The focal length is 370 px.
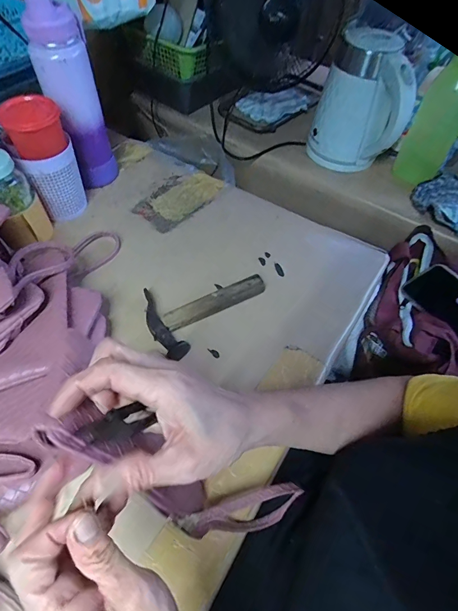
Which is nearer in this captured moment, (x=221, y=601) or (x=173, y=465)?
(x=173, y=465)

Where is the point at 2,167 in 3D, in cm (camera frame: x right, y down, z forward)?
(-30.3, -18.5, 49.1)

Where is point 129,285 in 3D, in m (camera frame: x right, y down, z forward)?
(-0.150, -0.030, 0.555)

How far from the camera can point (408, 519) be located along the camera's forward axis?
0.732ft

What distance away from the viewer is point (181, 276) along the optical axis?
56.3cm

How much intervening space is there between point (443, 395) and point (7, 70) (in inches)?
28.21

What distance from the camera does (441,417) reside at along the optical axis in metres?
0.297

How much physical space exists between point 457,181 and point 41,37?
0.744 metres

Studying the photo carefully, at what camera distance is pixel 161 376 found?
0.239m

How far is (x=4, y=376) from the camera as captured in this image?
0.371 m

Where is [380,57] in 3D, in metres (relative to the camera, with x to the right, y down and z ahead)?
(0.254, -0.417, 0.618)

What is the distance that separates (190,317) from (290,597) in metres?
0.320

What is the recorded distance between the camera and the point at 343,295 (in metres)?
0.600

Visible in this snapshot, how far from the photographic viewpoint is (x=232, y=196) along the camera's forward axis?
67.2 centimetres

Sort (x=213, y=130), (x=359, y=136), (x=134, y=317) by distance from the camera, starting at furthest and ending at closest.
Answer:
(x=213, y=130), (x=359, y=136), (x=134, y=317)

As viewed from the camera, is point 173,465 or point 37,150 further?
point 37,150

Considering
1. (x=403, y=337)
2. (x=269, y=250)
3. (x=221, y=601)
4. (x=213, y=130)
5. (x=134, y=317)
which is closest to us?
(x=221, y=601)

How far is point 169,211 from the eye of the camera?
639 mm

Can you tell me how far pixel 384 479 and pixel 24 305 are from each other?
0.386m

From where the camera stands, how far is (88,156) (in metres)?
0.624

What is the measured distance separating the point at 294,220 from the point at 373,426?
40.1 centimetres

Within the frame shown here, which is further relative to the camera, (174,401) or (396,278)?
(396,278)

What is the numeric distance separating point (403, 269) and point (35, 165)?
0.604m
